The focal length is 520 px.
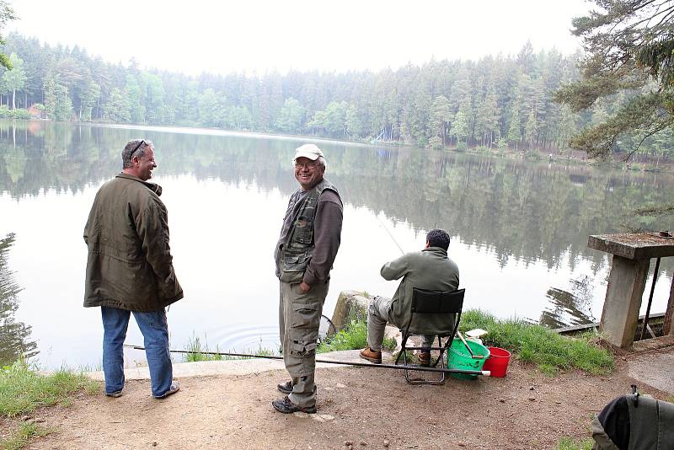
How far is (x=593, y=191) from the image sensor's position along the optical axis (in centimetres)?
3072

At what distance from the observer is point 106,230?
10.9ft

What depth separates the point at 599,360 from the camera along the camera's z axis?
464cm

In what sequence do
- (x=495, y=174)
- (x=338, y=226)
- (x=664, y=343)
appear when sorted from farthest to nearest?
1. (x=495, y=174)
2. (x=664, y=343)
3. (x=338, y=226)

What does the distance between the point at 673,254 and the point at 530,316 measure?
534 centimetres

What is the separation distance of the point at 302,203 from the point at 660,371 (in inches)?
142

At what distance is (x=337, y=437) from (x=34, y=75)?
83470mm

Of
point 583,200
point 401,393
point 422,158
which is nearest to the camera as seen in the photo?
point 401,393

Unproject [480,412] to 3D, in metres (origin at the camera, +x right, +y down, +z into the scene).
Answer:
(1.04, 1.36, 3.75)

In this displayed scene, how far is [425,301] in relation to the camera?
3.96 meters

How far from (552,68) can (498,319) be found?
71836 millimetres

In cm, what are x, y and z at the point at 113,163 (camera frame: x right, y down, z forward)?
(-1197, -327, 2777)

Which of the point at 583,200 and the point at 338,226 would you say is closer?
the point at 338,226

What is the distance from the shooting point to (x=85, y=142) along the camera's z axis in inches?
1544

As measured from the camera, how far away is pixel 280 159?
128 feet

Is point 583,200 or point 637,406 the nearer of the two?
point 637,406

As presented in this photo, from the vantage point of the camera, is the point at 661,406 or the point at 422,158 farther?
the point at 422,158

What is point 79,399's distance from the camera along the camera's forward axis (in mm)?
3584

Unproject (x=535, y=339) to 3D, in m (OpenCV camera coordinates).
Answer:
(1.90, 1.09, 4.97)

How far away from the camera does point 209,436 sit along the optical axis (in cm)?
315

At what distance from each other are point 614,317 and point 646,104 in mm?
7733

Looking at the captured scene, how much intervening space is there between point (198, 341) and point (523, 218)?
52.1 ft

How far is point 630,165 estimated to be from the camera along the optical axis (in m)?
49.5
